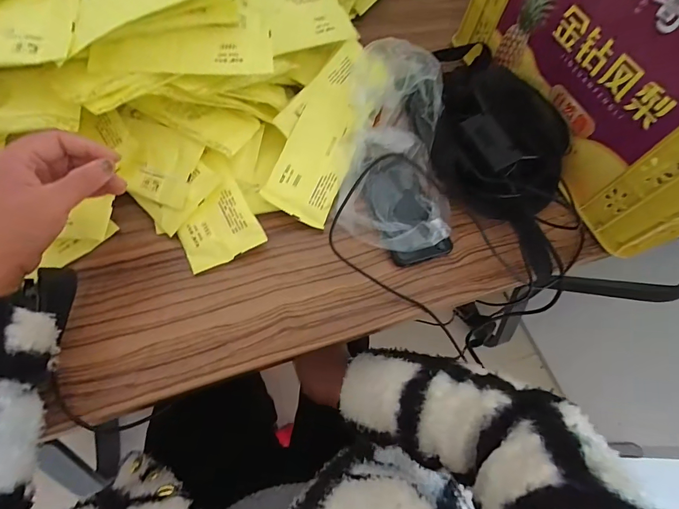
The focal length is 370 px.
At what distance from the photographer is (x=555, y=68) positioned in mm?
482

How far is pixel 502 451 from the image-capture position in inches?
11.73

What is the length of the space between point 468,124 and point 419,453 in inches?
14.76

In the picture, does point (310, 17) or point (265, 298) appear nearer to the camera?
point (265, 298)

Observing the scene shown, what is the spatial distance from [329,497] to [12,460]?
24.2 centimetres

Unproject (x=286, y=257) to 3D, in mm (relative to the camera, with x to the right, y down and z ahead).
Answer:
(-60, 3, 423)

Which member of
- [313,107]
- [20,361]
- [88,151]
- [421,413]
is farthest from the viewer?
[313,107]

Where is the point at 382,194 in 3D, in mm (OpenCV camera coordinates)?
(53, -75, 464)

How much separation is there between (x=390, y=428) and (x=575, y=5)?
52.8 cm

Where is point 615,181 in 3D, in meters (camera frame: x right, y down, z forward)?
(0.338, -0.090, 0.456)

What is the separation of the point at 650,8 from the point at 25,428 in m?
0.682

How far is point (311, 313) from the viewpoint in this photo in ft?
1.309

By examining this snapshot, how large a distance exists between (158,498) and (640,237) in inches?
23.62

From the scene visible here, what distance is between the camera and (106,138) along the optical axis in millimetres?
409

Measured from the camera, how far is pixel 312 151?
456 mm

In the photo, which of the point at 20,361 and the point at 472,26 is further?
the point at 472,26

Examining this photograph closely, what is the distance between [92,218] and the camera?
1.291ft

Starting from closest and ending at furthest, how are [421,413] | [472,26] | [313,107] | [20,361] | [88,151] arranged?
[20,361], [88,151], [421,413], [313,107], [472,26]

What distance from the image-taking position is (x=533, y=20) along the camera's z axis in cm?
49.2

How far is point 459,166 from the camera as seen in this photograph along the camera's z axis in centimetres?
47.0

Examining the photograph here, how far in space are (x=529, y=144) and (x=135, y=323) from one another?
20.49 inches

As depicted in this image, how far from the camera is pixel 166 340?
370mm

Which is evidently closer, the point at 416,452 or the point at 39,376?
the point at 39,376
